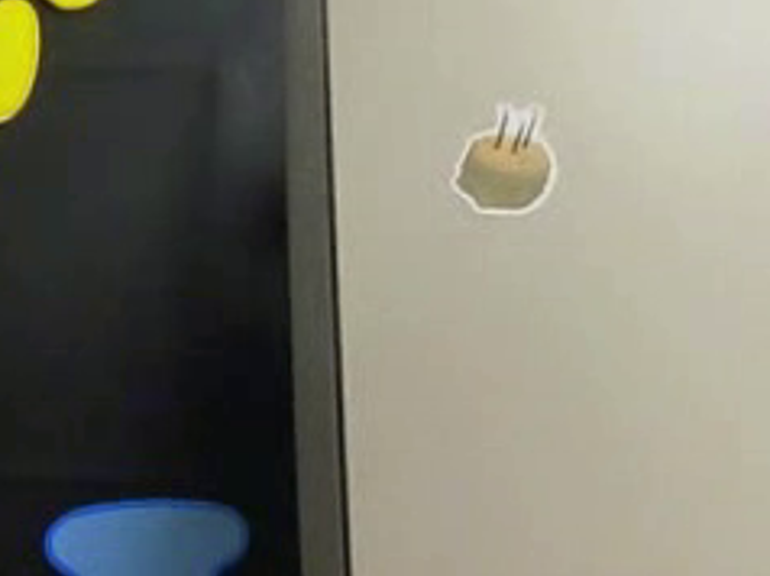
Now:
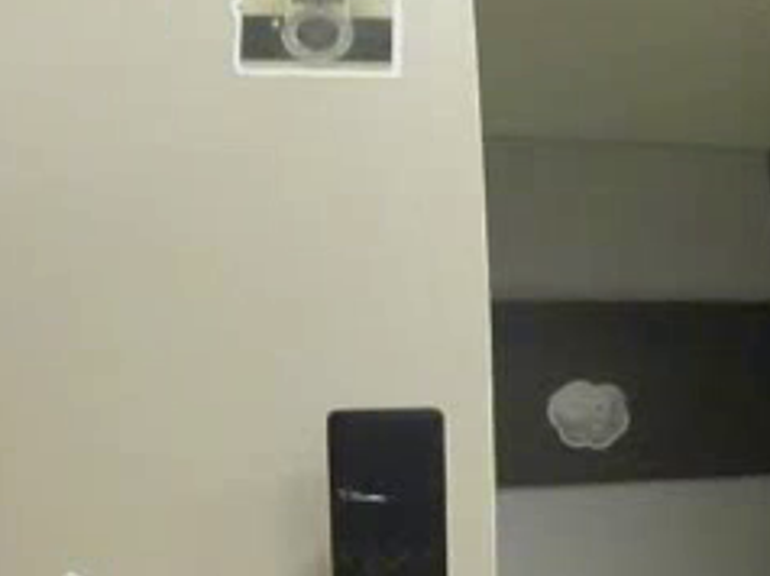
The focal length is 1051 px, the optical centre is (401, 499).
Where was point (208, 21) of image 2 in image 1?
out of view
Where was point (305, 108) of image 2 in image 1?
out of view
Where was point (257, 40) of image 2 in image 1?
out of view
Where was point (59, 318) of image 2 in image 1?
[699, 462]
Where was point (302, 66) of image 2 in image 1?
out of view
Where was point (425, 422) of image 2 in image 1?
out of view
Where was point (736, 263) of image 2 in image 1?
out of view
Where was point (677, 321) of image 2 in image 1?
out of view
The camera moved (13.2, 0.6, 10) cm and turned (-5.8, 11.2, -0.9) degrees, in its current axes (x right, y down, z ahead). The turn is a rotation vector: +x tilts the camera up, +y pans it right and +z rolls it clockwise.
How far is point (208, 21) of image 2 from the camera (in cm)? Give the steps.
In image 1: out of view, so can't triangulate
Depth by eye ≈ 27.5 cm
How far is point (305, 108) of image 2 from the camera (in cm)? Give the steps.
In image 1: out of view, so can't triangulate
Depth by eye ≈ 28.3 cm
